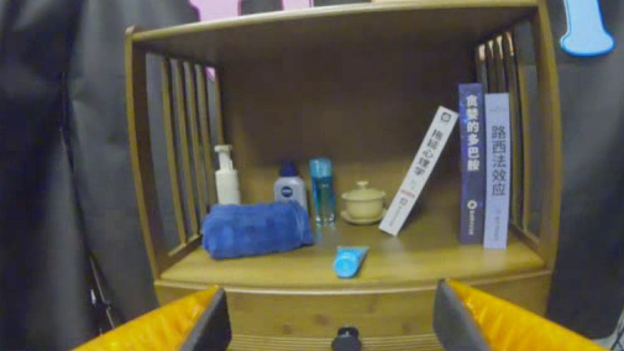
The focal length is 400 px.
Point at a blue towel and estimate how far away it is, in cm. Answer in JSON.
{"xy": [265, 228], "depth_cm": 59.7}
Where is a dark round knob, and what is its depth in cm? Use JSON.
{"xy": [347, 341], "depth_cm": 45.5}
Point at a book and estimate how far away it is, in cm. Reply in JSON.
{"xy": [473, 143], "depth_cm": 55.8}
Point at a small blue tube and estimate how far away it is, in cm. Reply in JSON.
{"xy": [347, 261], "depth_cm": 50.0}
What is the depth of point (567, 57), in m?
0.80
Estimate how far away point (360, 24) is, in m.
0.54
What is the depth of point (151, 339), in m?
0.10
